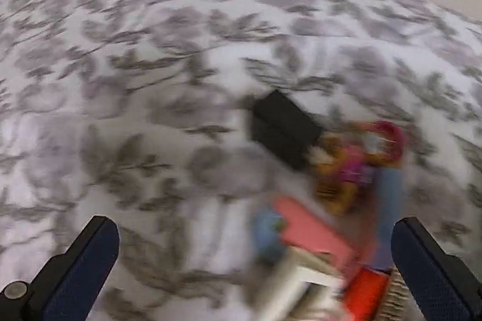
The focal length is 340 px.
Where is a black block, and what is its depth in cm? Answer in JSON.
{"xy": [284, 127], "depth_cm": 22.7}
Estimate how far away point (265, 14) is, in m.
0.359
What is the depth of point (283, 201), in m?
0.216
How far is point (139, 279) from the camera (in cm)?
20.0
